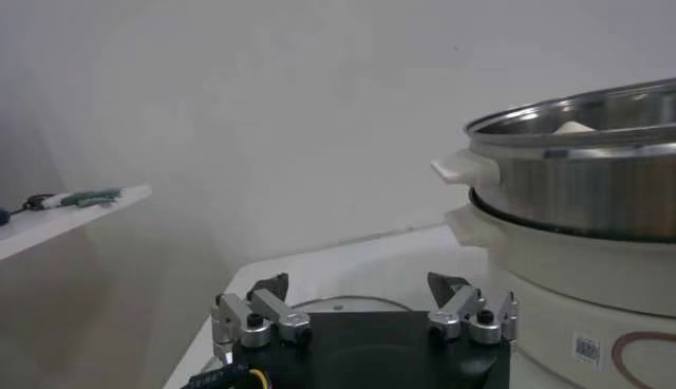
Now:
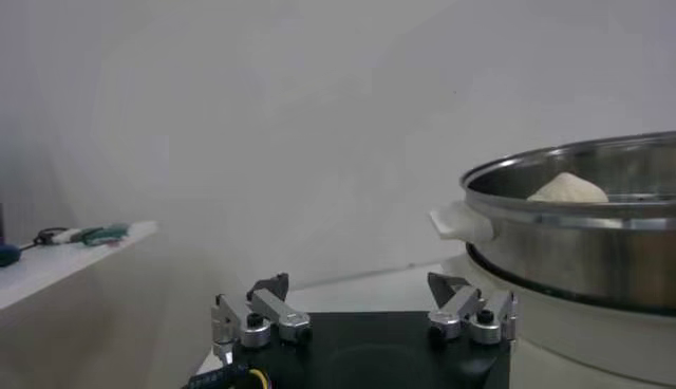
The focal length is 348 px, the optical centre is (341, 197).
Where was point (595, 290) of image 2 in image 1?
[602, 223]
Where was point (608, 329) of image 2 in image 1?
[615, 263]
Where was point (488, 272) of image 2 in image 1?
[494, 217]
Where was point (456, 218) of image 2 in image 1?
[461, 163]
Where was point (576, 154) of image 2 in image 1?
[584, 105]
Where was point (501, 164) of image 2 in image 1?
[506, 115]
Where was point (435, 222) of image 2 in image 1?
[438, 169]
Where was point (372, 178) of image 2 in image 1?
[369, 139]
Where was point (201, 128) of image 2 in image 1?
[192, 89]
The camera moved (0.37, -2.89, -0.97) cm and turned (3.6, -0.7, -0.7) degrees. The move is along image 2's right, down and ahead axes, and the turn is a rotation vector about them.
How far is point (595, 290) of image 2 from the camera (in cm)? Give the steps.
In image 1: (602, 223)
Lens distortion: small
With the camera's turn undone = (602, 223) rotated by (-3.6, 0.7, 0.7) degrees = (610, 249)
Parallax in y = 249 - 290 = -41 px
Pixels from centre = 249 - 197 = 52 px
Depth = (focal length * move down - pixels from centre * move ahead) / parallax = (348 * (-2.89) - 52 * (-0.97)) / (-41) = (-1005.72 - (-50.44)) / (-41) = -955.28 / (-41) = 23.3 cm
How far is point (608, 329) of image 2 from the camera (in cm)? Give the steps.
In image 1: (615, 263)
Lens distortion: small
With the camera's turn undone = (615, 263) rotated by (-3.6, 0.7, 0.7) degrees = (625, 290)
Parallax in y = 290 - 329 = -39 px
Pixels from centre = 290 - 197 = 93 px
Depth = (focal length * move down - pixels from centre * move ahead) / parallax = (348 * (-2.89) - 93 * (-0.97)) / (-39) = (-1005.72 - (-90.21)) / (-39) = -915.51 / (-39) = 23.5 cm
